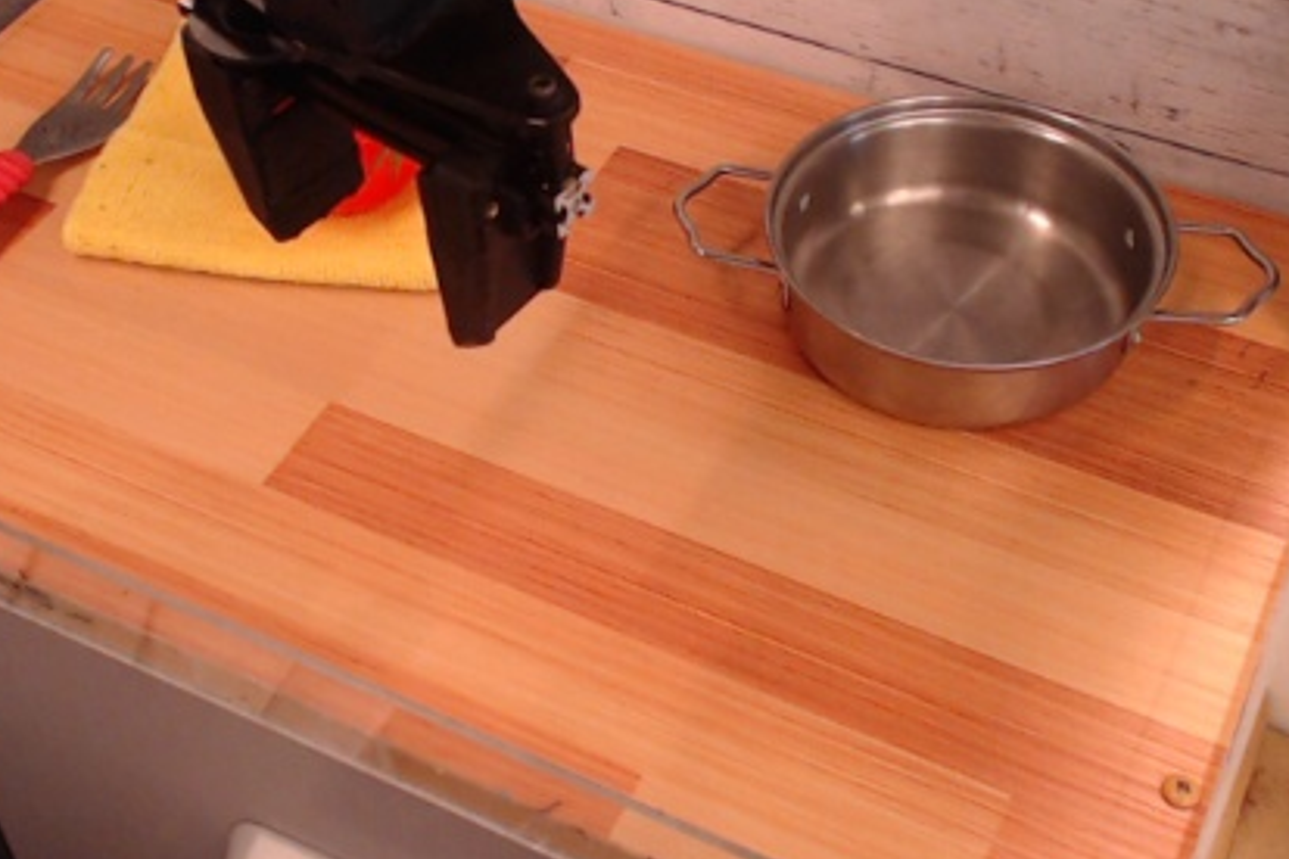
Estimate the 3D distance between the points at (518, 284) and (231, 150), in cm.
6.6
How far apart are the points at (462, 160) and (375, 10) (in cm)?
3.0
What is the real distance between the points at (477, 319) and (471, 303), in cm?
0.4
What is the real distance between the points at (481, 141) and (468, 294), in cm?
3.4
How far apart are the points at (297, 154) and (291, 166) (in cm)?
0.3
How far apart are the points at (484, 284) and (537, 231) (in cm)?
2.3
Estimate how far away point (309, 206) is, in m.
0.403
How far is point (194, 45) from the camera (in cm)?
36.7
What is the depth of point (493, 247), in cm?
34.4
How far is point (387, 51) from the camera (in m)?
0.335
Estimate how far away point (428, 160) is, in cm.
35.4
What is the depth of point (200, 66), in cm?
36.9
